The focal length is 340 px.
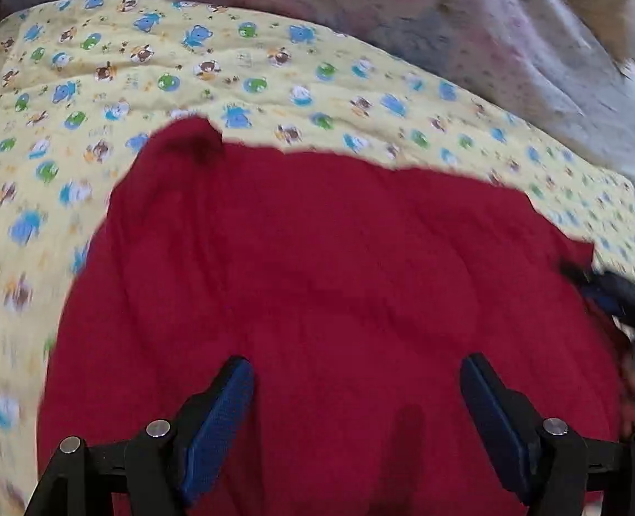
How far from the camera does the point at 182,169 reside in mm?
183

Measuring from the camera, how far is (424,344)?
169 mm

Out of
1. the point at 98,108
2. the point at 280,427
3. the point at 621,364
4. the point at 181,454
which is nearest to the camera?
the point at 181,454

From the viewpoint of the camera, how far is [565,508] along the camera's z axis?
38 mm

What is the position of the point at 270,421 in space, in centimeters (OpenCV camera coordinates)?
(-2.0, 6.7, 12.9)

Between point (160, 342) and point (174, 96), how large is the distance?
33.3 cm

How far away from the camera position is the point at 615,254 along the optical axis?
0.440m

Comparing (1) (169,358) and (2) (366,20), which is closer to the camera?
(1) (169,358)

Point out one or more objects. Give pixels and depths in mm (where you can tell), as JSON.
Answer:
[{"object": "red garment", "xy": [330, 311], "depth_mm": 166}, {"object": "bear-print quilt", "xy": [20, 167]}]

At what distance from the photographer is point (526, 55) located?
1.439ft

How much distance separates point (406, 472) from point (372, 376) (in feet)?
0.159

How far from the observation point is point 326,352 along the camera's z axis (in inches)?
5.98

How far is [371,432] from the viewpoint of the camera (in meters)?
0.134

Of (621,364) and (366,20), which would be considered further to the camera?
(366,20)

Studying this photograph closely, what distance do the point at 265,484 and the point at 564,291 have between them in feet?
0.805

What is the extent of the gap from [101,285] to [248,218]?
0.284 ft

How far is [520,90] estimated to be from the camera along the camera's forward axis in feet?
1.635

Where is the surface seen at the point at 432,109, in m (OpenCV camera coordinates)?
(0.170, -0.227, 0.466)
